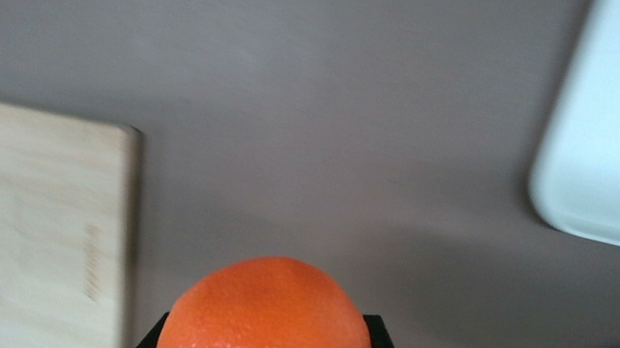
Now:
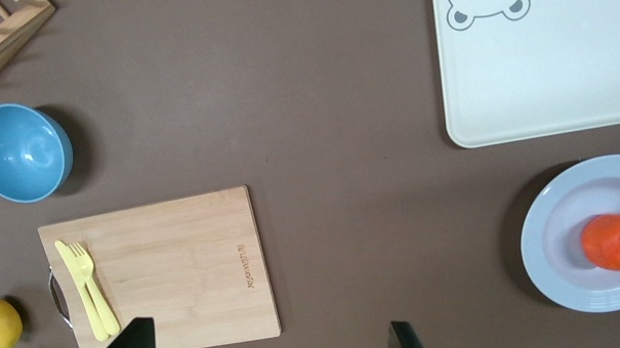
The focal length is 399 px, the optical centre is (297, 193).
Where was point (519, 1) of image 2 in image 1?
out of view
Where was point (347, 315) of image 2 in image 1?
out of view
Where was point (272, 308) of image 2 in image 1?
[113, 344]
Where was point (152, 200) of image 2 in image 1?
out of view
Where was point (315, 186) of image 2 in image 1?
[249, 180]
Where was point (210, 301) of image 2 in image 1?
[26, 290]
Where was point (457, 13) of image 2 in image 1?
out of view
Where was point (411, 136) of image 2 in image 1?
[461, 162]
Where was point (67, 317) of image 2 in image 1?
out of view
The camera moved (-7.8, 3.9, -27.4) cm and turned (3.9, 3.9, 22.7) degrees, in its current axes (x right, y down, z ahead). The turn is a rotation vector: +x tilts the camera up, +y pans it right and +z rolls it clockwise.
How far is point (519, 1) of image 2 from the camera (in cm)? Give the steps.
Match in image 1: out of view, so can't triangulate
Depth by eye ≈ 50.2 cm
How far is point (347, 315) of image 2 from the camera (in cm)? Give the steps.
Match in image 1: out of view, so can't triangulate
Depth by eye ≈ 60.9 cm
